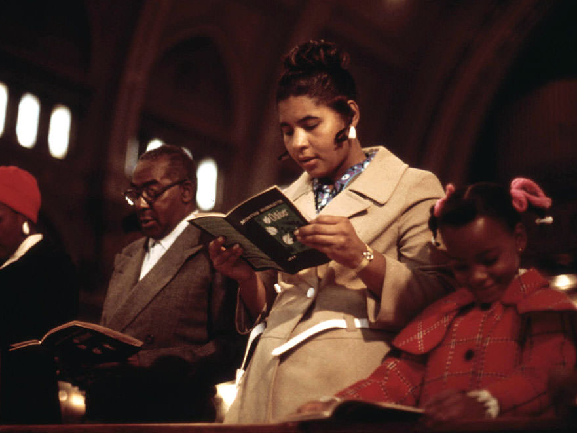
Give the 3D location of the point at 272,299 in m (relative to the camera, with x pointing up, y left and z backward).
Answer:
(-0.27, 0.05, -2.60)

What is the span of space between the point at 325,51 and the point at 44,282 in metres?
1.67

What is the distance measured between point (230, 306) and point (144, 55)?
681 cm

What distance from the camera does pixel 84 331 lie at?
263cm

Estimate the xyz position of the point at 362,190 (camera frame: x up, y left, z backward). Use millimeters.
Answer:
(74, -214, -2312)

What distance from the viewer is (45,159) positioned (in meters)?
8.78

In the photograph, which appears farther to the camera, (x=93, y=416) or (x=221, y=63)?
(x=221, y=63)

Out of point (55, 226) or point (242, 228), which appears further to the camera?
point (55, 226)

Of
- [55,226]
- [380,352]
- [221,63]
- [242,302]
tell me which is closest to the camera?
[380,352]

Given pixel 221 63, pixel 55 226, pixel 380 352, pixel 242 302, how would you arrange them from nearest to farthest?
pixel 380 352 < pixel 242 302 < pixel 55 226 < pixel 221 63

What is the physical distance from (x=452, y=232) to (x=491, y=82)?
1033cm

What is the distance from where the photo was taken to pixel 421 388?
6.49 ft

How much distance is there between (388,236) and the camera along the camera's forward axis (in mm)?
2269

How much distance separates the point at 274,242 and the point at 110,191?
704 centimetres

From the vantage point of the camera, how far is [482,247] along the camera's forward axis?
1.96 m

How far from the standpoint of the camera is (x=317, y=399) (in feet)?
6.67

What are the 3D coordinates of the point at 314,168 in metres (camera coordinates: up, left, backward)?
(0.14, -0.08, -2.41)

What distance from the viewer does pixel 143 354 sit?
283 cm

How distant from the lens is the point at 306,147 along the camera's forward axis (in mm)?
2375

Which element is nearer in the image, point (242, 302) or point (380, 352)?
point (380, 352)

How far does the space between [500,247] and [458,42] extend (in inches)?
398

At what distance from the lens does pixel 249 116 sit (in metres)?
10.7

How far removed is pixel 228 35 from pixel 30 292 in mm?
7396
